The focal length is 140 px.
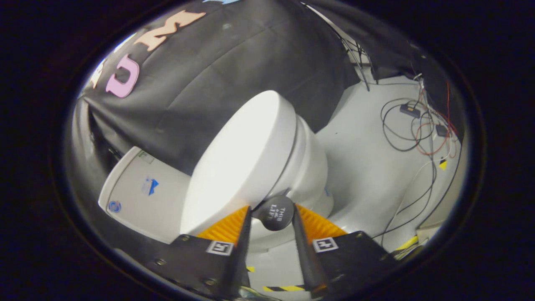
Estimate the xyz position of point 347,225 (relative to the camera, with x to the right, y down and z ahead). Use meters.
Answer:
(0.247, 0.258, 0.338)

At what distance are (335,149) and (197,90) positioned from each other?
748 millimetres

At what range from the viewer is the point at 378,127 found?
0.507 meters

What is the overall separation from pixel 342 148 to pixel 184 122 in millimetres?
814

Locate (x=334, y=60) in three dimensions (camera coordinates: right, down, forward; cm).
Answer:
(37.1, -63.8, 54.3)

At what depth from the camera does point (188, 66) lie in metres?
0.409

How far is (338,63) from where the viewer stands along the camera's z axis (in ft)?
1.856

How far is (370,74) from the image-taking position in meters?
0.704

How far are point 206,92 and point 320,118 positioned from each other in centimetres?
64.0

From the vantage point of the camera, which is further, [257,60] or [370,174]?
[257,60]

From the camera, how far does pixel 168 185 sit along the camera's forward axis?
1.251ft

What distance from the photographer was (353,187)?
17.05 inches

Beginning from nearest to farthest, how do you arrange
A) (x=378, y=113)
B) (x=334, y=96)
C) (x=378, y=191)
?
1. (x=378, y=191)
2. (x=378, y=113)
3. (x=334, y=96)

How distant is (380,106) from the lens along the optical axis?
0.543m

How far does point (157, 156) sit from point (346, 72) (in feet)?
4.722

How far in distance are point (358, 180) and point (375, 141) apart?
22.8 centimetres

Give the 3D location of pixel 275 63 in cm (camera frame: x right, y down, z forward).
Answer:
(1.9, -48.3, 49.5)

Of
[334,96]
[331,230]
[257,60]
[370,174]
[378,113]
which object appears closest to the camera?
[331,230]

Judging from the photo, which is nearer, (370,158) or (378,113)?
(370,158)

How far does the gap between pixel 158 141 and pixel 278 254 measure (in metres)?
0.913

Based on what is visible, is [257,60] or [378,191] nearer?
[378,191]

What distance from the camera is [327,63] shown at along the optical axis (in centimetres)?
53.4

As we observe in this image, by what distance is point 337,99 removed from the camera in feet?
2.382
